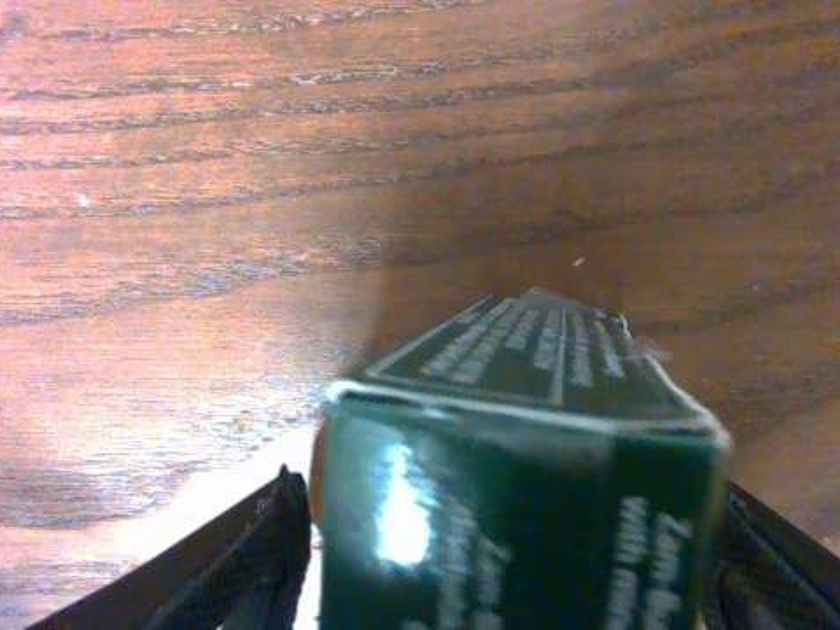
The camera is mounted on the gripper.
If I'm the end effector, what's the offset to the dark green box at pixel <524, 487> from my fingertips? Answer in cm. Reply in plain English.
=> 0.3 centimeters right, 1.9 centimeters up and 1.3 centimeters back.
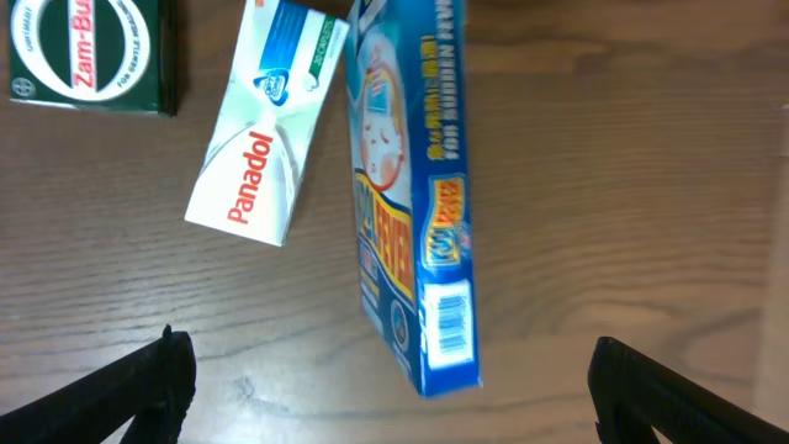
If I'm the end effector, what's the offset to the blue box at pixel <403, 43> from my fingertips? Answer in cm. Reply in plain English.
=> 0.4 centimeters right, 6.9 centimeters up and 8.1 centimeters forward.
